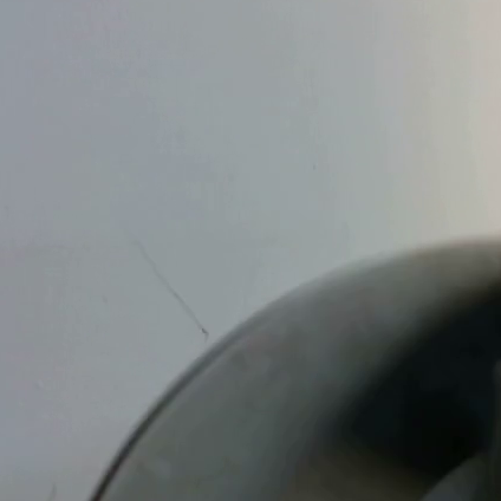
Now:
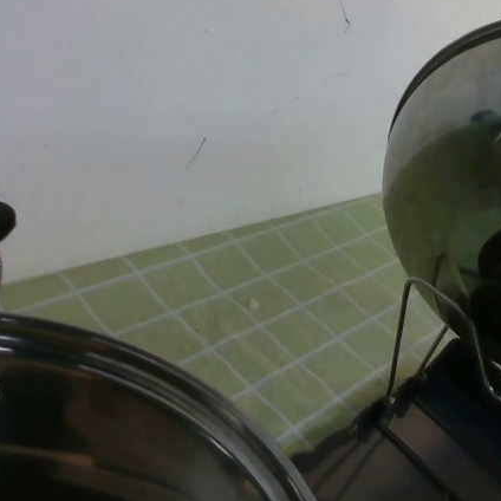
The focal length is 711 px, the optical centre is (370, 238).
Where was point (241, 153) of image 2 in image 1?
[88, 490]
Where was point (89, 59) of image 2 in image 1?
out of view
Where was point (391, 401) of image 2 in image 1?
out of view
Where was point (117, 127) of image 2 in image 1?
out of view
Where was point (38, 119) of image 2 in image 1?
out of view
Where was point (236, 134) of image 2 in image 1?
[77, 472]
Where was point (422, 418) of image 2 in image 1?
out of view
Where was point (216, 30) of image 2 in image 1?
[29, 377]
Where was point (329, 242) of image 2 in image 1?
out of view
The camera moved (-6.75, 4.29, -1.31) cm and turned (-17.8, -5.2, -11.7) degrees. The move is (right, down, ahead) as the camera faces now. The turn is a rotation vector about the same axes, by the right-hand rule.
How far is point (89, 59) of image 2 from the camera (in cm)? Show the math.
Same point in image 1: out of view, so can't triangulate
Depth: about 42.2 cm
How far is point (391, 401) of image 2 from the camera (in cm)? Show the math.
Same point in image 1: out of view, so can't triangulate
Depth: about 52.7 cm
